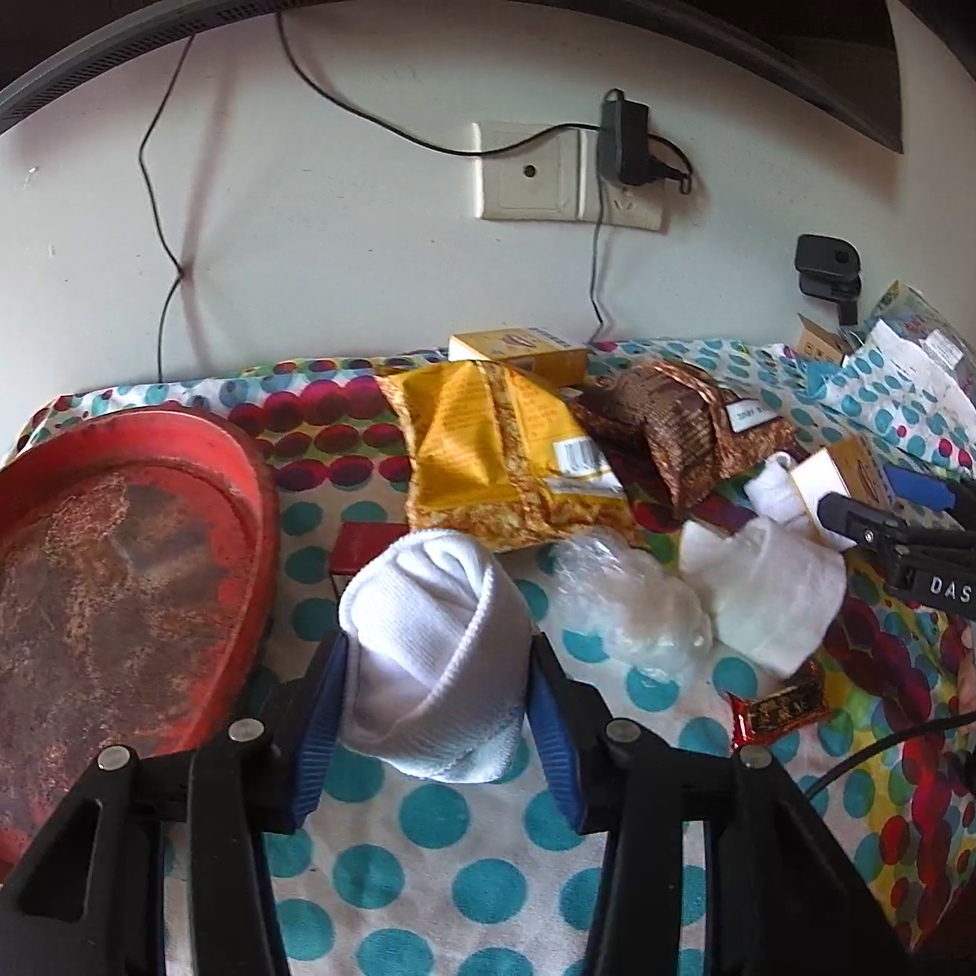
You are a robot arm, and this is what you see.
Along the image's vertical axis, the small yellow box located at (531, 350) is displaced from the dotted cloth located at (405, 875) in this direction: up.
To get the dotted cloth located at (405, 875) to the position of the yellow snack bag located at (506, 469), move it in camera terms 46 millimetres right, 145 millimetres up and 104 millimetres forward.
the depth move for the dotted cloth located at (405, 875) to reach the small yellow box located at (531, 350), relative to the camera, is farther
